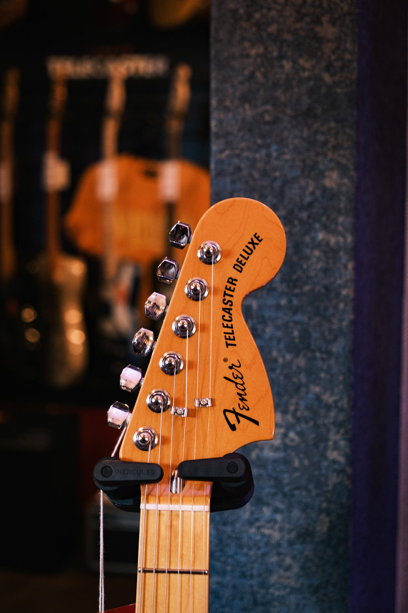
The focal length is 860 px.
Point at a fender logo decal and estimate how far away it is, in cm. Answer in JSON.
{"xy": [241, 398], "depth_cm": 51.7}
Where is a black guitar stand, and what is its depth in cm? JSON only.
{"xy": [208, 470], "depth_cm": 48.9}
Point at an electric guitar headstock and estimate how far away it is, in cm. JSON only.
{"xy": [208, 340], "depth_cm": 52.0}
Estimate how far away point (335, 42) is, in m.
0.626
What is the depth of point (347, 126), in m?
0.630
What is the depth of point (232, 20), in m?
0.638
